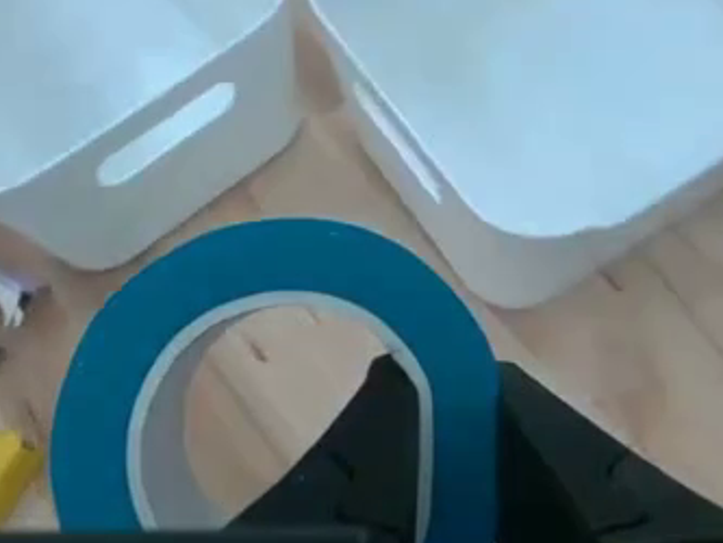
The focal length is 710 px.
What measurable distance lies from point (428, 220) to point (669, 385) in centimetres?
10.9

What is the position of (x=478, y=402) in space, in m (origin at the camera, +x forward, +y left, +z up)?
(0.092, -0.015, -0.017)

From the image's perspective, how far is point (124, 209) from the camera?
0.270 m

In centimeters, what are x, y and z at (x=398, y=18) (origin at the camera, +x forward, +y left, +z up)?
(29.5, -1.6, 10.5)

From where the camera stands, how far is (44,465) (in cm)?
27.5

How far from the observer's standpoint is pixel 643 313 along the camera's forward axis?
0.271 m

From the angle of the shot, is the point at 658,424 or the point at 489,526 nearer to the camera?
the point at 489,526

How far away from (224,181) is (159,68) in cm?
8.3

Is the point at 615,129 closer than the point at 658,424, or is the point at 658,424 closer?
the point at 658,424

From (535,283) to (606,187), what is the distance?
0.071 meters

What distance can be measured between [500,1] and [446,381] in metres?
0.270

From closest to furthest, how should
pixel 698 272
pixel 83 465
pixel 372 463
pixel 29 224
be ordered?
pixel 372 463 < pixel 83 465 < pixel 29 224 < pixel 698 272

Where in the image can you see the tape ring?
[452,344]

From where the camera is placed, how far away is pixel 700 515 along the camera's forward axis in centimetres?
6.0

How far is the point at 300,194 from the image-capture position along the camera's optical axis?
0.308m

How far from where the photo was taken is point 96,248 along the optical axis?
0.922 feet

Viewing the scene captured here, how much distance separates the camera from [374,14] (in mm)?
284

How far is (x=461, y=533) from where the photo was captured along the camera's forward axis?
0.089 metres
